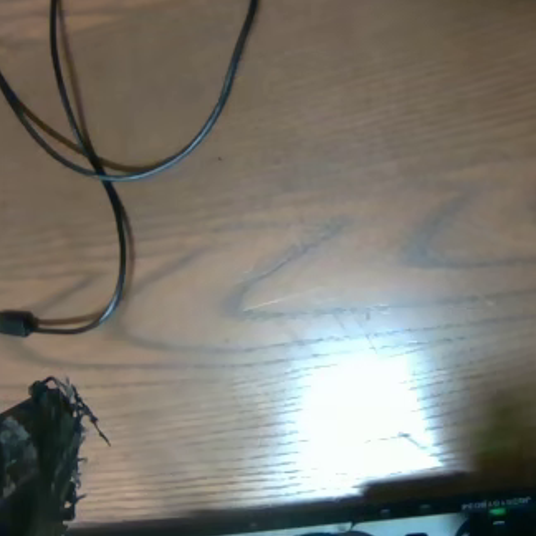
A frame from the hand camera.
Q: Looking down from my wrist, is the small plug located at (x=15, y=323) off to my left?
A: yes
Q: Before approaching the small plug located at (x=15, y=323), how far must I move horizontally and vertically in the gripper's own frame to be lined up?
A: You'd move 251 millimeters left and 163 millimeters down.
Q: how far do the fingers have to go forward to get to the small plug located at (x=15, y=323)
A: Estimated 280 millimeters.
